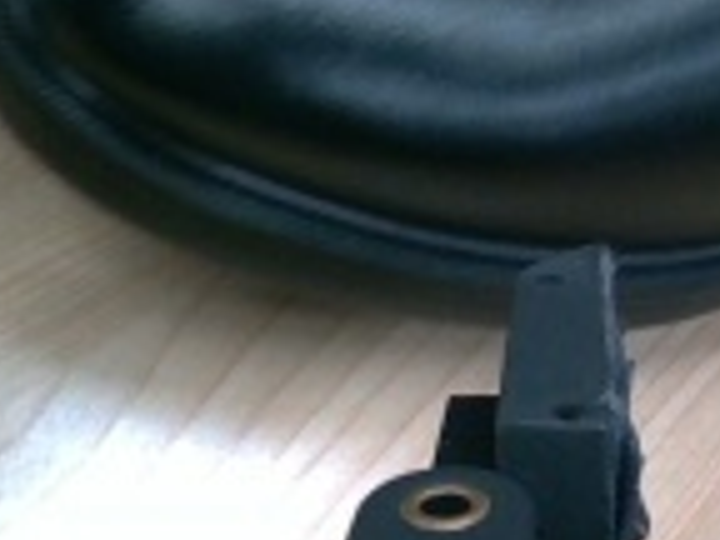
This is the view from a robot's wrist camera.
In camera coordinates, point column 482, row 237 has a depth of 17.0cm.
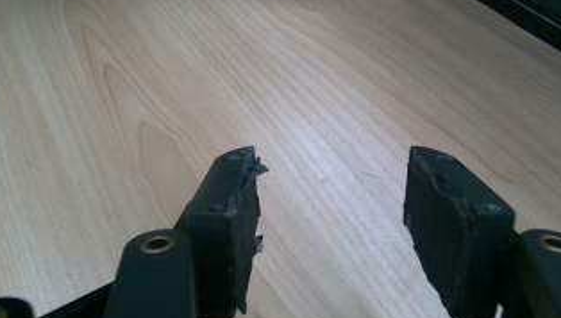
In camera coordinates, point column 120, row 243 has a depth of 19.1cm.
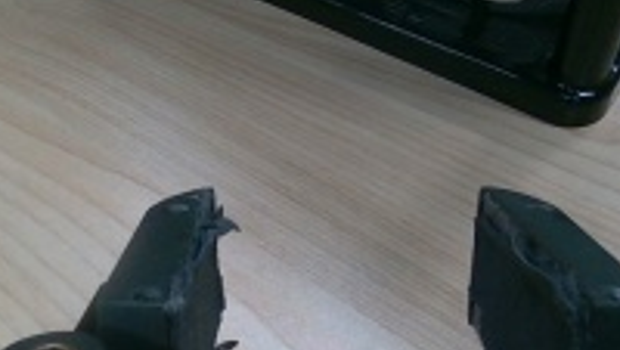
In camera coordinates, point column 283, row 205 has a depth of 20.7cm.
